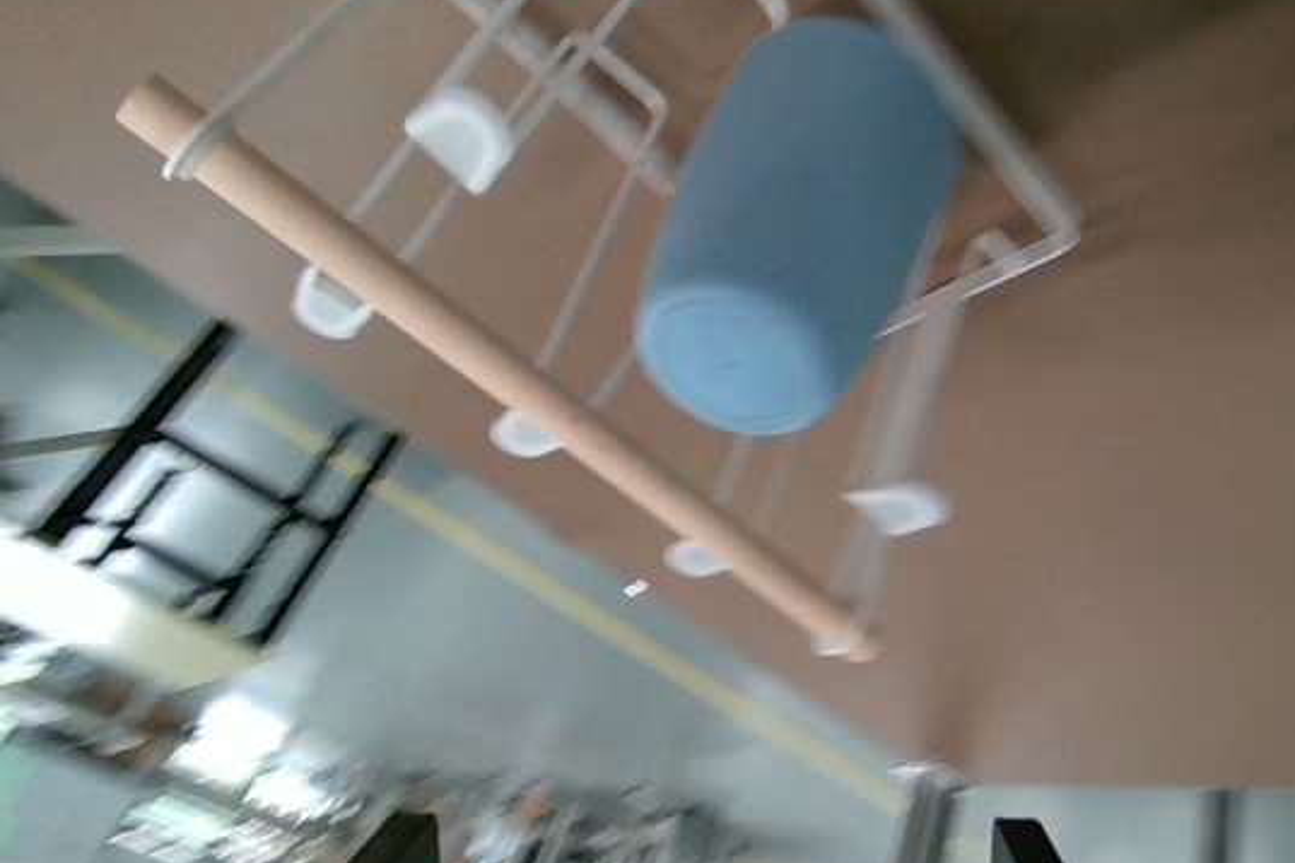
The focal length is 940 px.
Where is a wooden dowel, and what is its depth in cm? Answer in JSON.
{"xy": [481, 362], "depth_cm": 24.8}
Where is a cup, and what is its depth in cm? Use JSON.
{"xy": [797, 222], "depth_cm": 24.0}
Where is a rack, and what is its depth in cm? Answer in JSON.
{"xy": [980, 121], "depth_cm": 33.2}
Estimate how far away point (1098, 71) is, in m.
0.304
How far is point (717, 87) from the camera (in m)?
0.355
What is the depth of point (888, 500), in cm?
26.9
